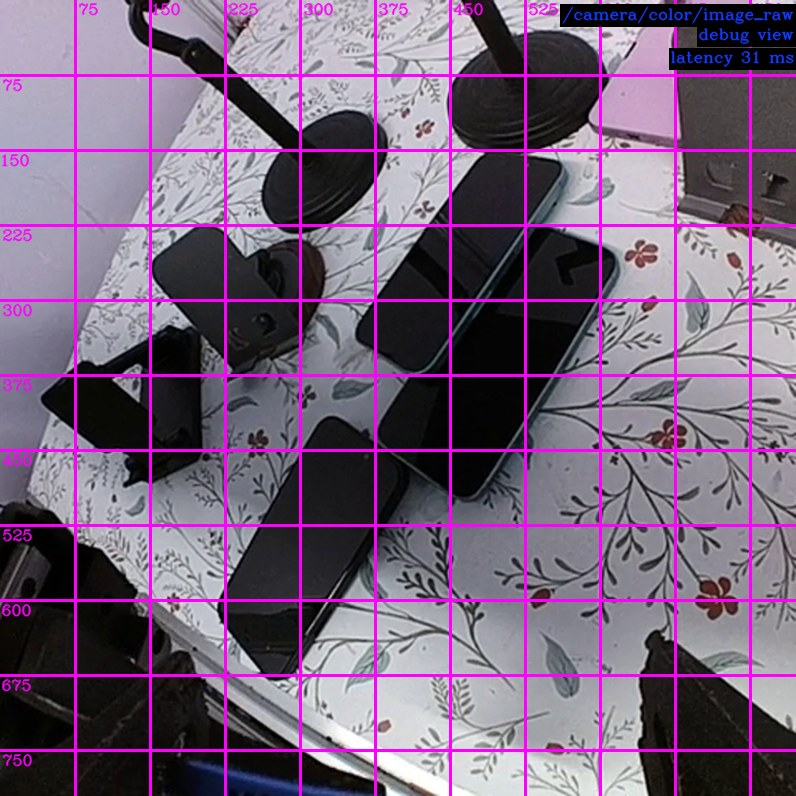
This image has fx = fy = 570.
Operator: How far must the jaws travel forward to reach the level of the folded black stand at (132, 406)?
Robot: Approx. 24.7 cm
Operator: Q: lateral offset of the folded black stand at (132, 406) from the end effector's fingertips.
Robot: 18.8 cm to the left
